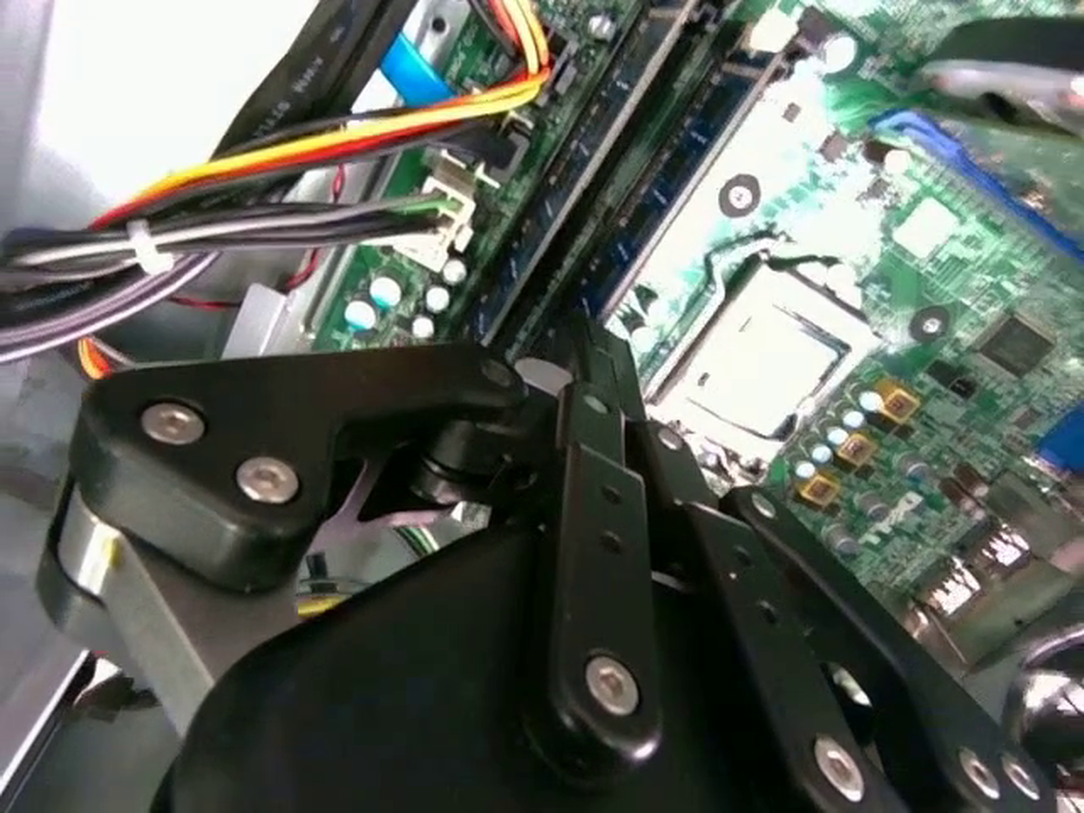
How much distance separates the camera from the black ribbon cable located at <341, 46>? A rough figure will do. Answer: ~11 centimetres.
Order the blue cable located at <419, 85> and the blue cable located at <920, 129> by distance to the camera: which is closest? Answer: The blue cable located at <419, 85>.
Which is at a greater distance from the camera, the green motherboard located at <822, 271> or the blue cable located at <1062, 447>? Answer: The blue cable.
